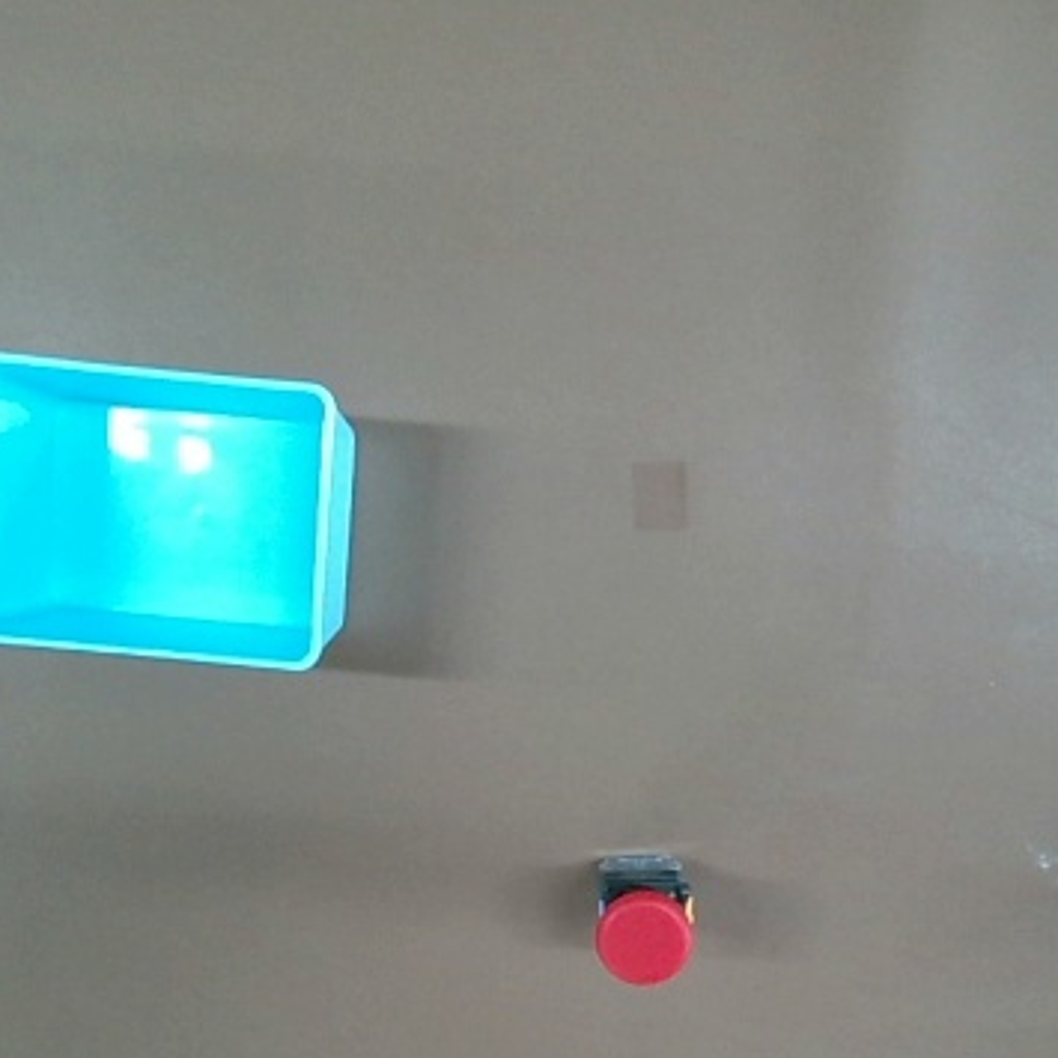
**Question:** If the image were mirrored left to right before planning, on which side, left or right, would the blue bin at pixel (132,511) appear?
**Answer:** Right.

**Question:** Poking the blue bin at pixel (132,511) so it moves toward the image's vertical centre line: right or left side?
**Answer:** Left.

